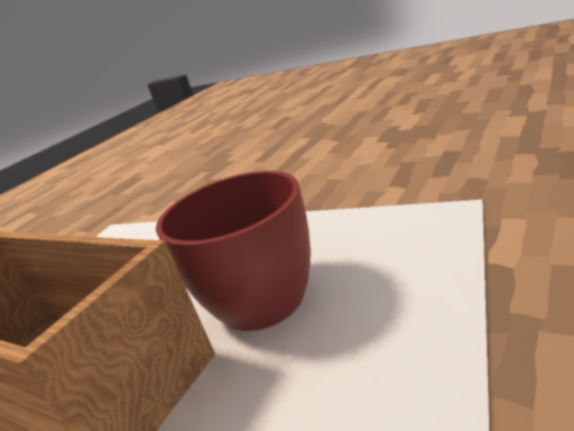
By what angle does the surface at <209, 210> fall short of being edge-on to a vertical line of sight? around 2°
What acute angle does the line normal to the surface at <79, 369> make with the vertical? around 90°
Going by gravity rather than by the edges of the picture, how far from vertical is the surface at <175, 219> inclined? around 1°
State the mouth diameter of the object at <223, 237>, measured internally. around 0.086 metres
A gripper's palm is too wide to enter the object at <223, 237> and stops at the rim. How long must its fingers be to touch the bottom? around 0.076 metres
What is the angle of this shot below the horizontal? around 26°
